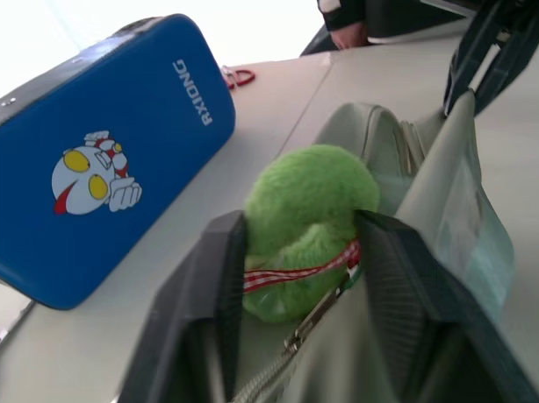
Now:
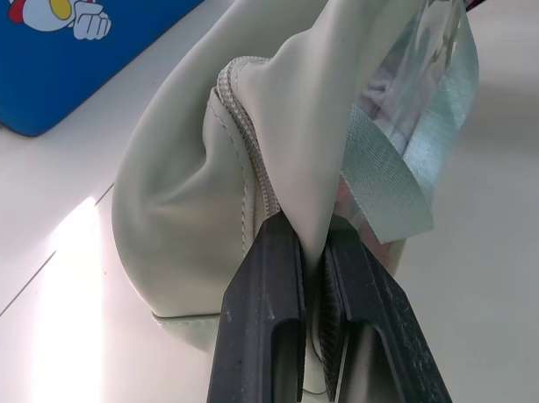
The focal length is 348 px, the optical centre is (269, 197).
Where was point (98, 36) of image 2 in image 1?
[131, 204]
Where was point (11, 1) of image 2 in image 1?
[57, 197]
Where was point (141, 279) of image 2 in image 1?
out of view
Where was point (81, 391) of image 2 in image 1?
out of view
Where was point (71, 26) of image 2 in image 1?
[107, 202]
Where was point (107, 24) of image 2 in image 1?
[138, 192]
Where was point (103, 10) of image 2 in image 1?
[134, 181]
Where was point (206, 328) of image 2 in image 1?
out of view
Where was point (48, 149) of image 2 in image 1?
[87, 322]
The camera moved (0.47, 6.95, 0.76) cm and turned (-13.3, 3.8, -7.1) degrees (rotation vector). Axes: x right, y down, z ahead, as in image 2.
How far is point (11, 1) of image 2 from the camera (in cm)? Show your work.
In image 1: (57, 197)
Lens distortion: too large to triangulate
Estimated depth ≈ 29.2 cm
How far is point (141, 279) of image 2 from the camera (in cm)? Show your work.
In image 1: out of view, so can't triangulate
Estimated depth ≈ 10.9 cm
